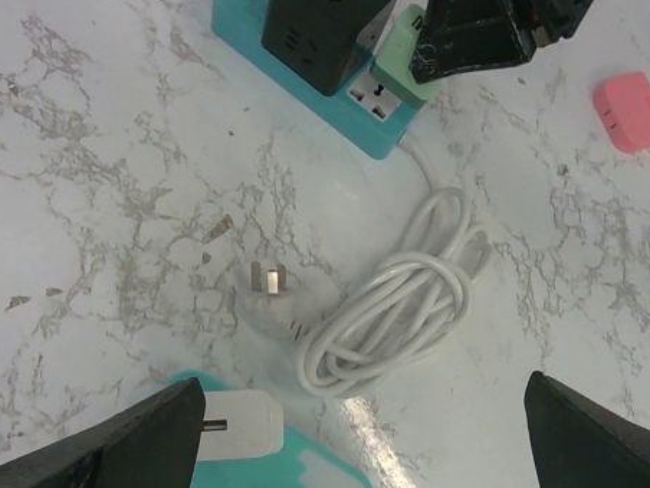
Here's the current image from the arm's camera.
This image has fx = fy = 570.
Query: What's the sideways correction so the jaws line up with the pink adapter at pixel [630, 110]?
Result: Right 22.6 cm
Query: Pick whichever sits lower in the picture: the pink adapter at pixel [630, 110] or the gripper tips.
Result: The gripper tips
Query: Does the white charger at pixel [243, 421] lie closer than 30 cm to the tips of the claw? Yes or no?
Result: Yes
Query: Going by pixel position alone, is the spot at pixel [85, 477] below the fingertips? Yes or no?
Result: Yes
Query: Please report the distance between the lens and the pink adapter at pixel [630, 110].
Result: About 47.8 cm
